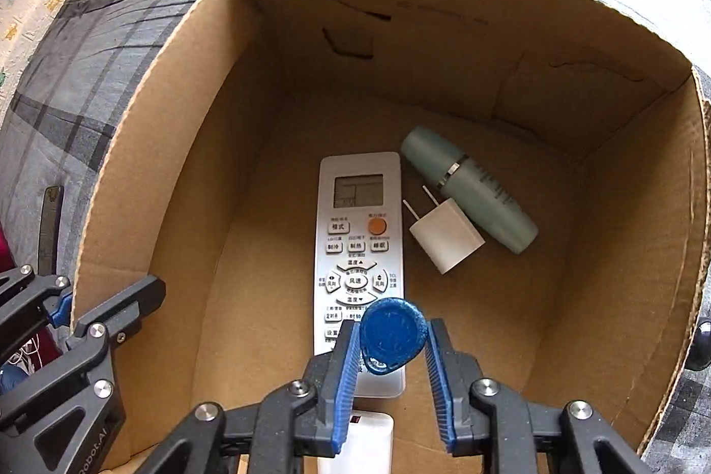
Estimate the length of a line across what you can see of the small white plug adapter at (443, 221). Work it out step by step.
Actual size ≈ 2.7 cm
Edge pixels: (417, 242), (460, 209)
Size in pixels = √((460 − 417)² + (242 − 209)²) = 54 px
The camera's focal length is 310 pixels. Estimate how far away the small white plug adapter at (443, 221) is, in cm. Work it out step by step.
Depth = focal length × actual size / size in pixels = 310 × 2.7 / 54 = 15.5 cm
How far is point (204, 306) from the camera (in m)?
0.185
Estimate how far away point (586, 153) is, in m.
0.166
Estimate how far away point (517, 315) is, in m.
0.171
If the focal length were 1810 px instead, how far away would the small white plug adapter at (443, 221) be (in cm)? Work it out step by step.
Depth = focal length × actual size / size in pixels = 1810 × 2.7 / 54 = 90.5 cm
